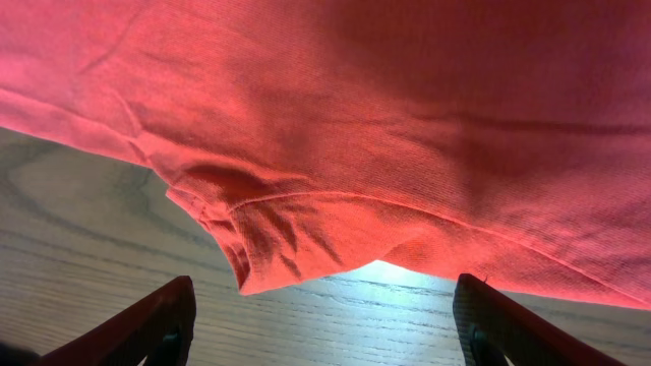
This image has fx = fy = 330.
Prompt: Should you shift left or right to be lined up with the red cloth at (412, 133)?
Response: right

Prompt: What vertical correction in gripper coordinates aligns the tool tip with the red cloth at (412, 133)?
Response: up: 3.7 cm

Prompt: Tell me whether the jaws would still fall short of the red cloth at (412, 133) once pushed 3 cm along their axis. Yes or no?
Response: yes

